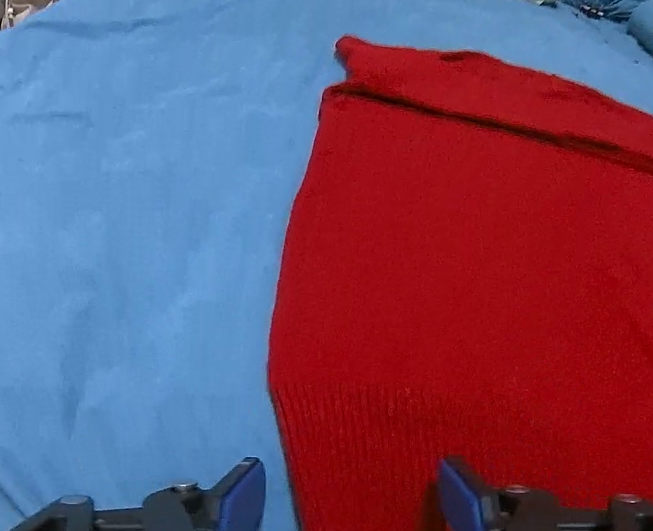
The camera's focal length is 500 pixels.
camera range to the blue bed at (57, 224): 24.3 centimeters
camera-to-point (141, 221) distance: 25.1 centimeters
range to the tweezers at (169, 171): no tweezers in view
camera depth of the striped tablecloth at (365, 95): striped tablecloth not visible
